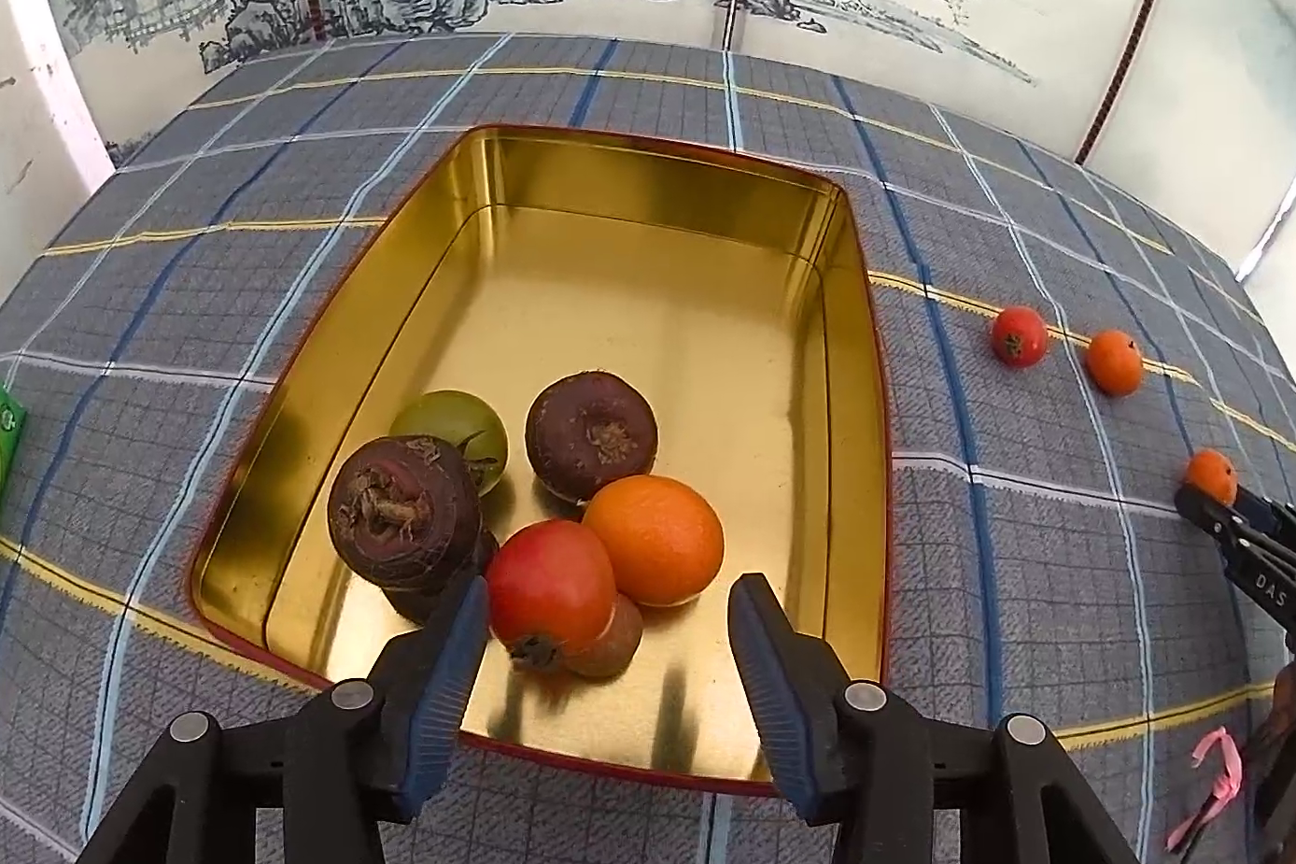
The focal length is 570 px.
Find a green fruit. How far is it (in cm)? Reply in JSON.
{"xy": [460, 419], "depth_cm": 16.6}
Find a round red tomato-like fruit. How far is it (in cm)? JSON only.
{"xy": [1021, 335], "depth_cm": 22.0}
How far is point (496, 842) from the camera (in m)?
0.130
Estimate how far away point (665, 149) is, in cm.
23.4
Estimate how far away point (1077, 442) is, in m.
0.213
